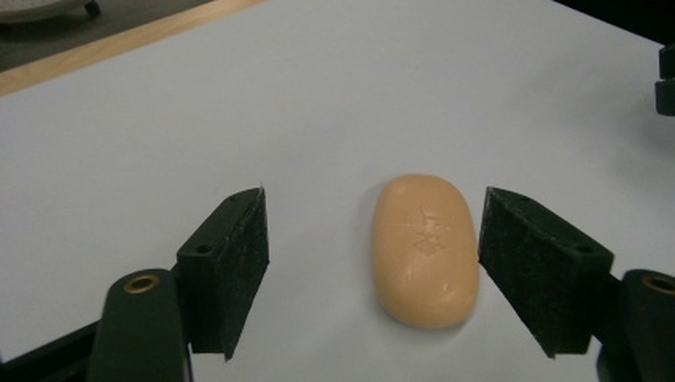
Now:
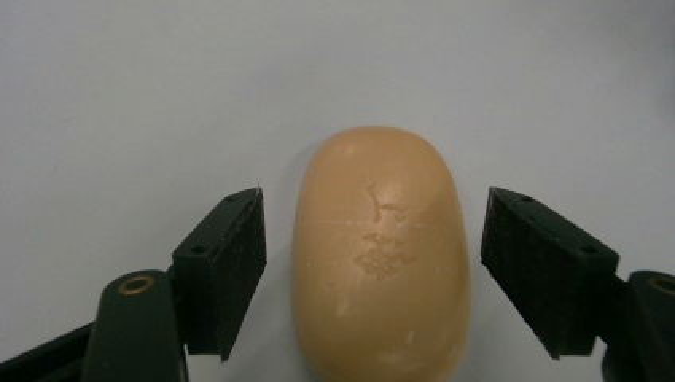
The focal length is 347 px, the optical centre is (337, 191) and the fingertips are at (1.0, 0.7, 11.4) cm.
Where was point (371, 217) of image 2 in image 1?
[421, 222]
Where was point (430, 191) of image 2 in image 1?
[455, 211]
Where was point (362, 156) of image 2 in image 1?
[414, 189]
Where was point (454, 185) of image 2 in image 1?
[468, 209]
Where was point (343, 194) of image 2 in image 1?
[402, 210]
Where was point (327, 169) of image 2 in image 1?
[391, 195]
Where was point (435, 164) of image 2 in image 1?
[457, 196]
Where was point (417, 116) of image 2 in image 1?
[446, 169]
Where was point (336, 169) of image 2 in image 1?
[397, 196]
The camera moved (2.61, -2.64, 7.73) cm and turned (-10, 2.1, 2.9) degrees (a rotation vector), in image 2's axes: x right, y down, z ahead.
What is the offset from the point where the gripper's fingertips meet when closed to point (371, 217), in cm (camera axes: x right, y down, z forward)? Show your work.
Match in image 1: (421, 222)
Lens distortion: small
Corrected for the turn = (421, 222) rotated by (10, -2.1, -2.9) degrees = (408, 157)
Parallax in y = 157 − 217 = -60 px
Pixels from centre = 157 − 191 = -34 px
Depth = (focal length × move down − pixels from centre × move ahead) / parallax = (347 × (-2.64) − (-34) × 7.73) / (-60) = (-916.08 − (-262.82)) / (-60) = -653.26 / (-60) = 10.9 cm
Right of the camera = (x − centre x) × depth / focal length = (371 − 337) × 10.9 / 347 = 1.1 cm
Down from the camera = (y − centre y) × depth / focal length = (217 − 191) × 10.9 / 347 = 0.8 cm
From the fingertips = (right, down, depth) − fingertips = (1.1, 0.8, 10.9) − (1.0, 0.7, 11.4) = (0.1, 0.1, -0.5) cm
Between the fingers? yes
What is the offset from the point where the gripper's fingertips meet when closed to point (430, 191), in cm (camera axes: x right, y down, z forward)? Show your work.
Match in image 1: (455, 211)
Lens distortion: small
Corrected for the turn = (455, 211) rotated by (10, -2.1, -2.9) degrees = (441, 145)
Parallax in y = 145 − 191 = -46 px
Pixels from centre = 145 − 191 = -46 px
Depth = (focal length × move down − pixels from centre × move ahead) / parallax = (347 × (-2.64) − (-46) × 7.73) / (-46) = (-916.08 − (-355.58)) / (-46) = -560.5 / (-46) = 12.2 cm
Right of the camera = (x − centre x) × depth / focal length = (430 − 337) × 12.2 / 347 = 3.3 cm
Down from the camera = (y − centre y) × depth / focal length = (191 − 191) × 12.2 / 347 = 0.0 cm
From the fingertips = (right, down, depth) − fingertips = (3.3, 0.0, 12.2) − (1.0, 0.7, 11.4) = (2.3, -0.7, 0.8) cm
Between the fingers? maybe
